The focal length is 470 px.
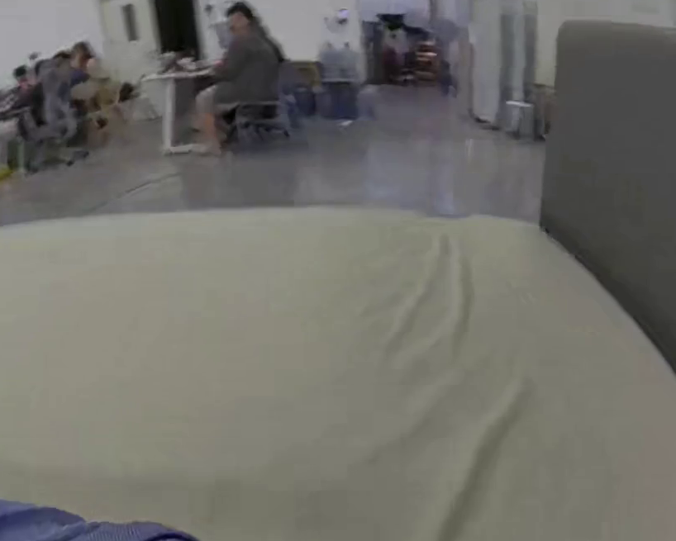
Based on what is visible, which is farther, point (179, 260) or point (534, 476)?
point (179, 260)

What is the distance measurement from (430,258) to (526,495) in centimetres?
55.4

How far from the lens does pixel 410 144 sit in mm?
5014

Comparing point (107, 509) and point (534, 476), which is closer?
point (107, 509)

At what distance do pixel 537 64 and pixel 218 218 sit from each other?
599.4cm

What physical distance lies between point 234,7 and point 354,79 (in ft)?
8.87

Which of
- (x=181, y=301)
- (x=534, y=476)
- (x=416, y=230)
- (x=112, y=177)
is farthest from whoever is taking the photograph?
(x=112, y=177)

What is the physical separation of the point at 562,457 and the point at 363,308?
0.36m

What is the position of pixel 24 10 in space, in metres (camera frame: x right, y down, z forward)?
(-4.091, -4.206, 5.327)

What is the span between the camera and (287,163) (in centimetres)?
395.0

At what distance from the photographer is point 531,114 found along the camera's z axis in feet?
19.15

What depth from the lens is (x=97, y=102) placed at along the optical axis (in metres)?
4.47

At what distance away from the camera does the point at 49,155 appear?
4.09 m

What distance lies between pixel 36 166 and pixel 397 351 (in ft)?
15.62

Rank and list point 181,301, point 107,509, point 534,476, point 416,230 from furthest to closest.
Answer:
point 416,230 > point 181,301 > point 534,476 > point 107,509

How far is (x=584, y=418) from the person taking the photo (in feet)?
1.77

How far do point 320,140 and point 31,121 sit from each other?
9.343 ft

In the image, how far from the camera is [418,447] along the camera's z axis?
18.65 inches

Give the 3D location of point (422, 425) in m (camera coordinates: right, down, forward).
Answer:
(0.099, 0.164, 0.503)

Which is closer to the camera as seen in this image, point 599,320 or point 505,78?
point 599,320

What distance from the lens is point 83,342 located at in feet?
1.95

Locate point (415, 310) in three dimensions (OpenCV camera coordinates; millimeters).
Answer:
(120, 57, 733)

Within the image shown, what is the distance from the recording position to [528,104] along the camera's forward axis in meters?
5.82
